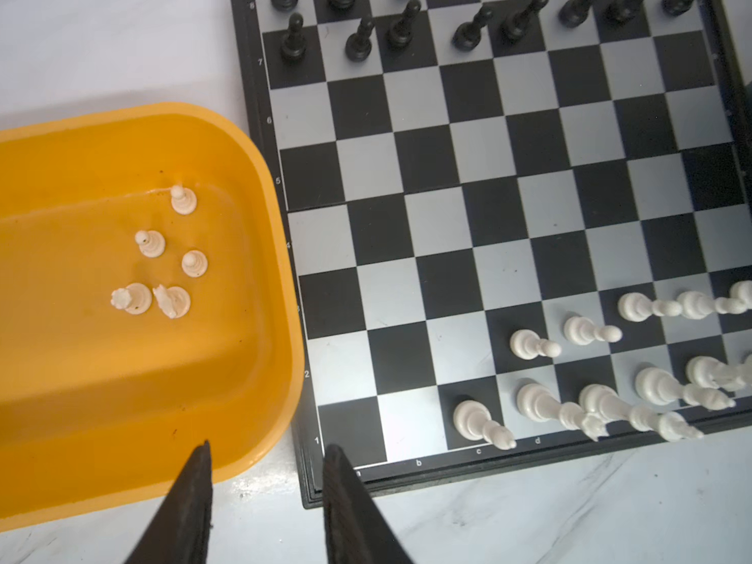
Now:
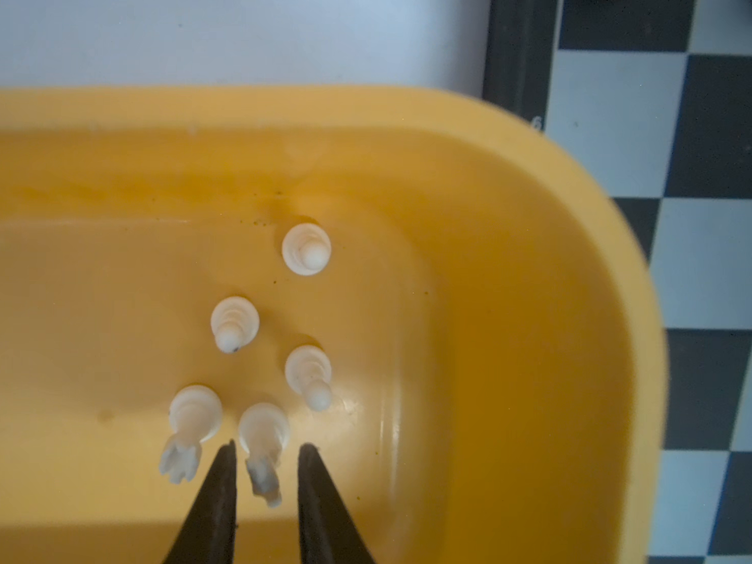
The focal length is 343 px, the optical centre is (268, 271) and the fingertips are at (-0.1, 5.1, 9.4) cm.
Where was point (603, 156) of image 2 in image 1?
[303, 127]
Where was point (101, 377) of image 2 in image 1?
[84, 289]
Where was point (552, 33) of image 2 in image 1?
[266, 84]
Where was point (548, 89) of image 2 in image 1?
[270, 104]
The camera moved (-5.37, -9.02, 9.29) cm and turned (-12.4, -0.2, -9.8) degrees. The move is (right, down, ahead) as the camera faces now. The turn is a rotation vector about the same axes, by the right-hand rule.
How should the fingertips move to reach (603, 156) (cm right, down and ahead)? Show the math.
Same point in image 1: (303, 127)
Lens distortion: small
With the camera's turn undone = (303, 127) rotated by (12.4, 0.2, 9.8) degrees = (343, 39)
Disparity in x = 343 - 603 = -260 px
Pixels from centre = 343 - 268 = 75 px
Depth = (focal length · move right - pixels from centre · move ahead) / disparity = (343 · (-5.37) - 75 · 9.29) / (-260) = (-1841.91 - 696.75) / (-260) = -2538.66 / (-260) = 9.8 cm
Right of the camera ≈ 9.6 cm
Down from the camera ≈ -3.1 cm
From the fingertips = (right, down, depth) - fingertips = (9.6, -3.1, 9.8) - (-0.1, 5.1, 9.4) = (9.7, -8.2, 0.4) cm
Is that point where the fingertips would close? no
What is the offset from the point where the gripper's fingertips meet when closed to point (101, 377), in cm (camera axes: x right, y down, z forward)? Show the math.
Same point in image 1: (84, 289)
Lens distortion: small
With the camera's turn undone = (84, 289) rotated by (12.4, 0.2, 9.8) degrees = (88, 182)
Disparity in y = 182 - 377 = -195 px
Pixels from centre = 182 - 271 = -89 px
Depth = (focal length · move down - pixels from centre · move ahead) / disparity = (343 · (-9.02) - (-89) · 9.29) / (-195) = (-3093.86 - (-826.81)) / (-195) = -2267.05 / (-195) = 11.6 cm
Right of the camera ≈ -5.7 cm
Down from the camera ≈ 3.4 cm
From the fingertips = (right, down, depth) - fingertips = (-5.7, 3.4, 11.6) - (-0.1, 5.1, 9.4) = (-5.6, -1.7, 2.2) cm
Is that point where the fingertips would close? no
